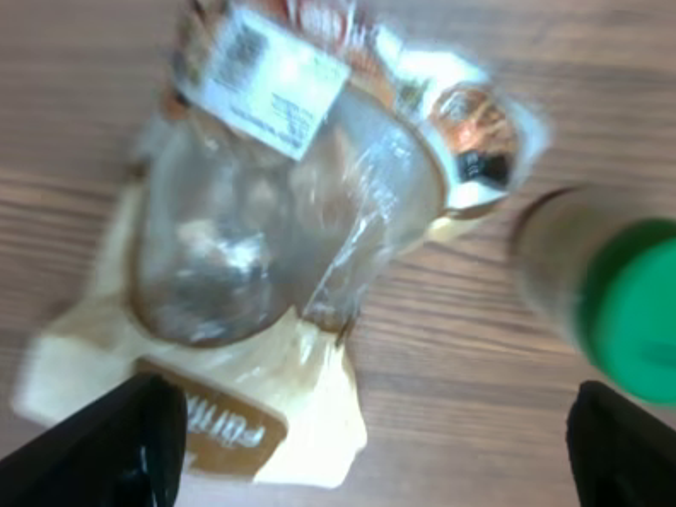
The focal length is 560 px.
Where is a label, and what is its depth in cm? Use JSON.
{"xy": [272, 82], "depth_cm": 20.5}
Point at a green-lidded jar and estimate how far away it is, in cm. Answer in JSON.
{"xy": [644, 285], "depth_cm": 19.2}
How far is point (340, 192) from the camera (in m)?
0.21
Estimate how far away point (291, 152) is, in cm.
21.0
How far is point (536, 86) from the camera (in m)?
0.26
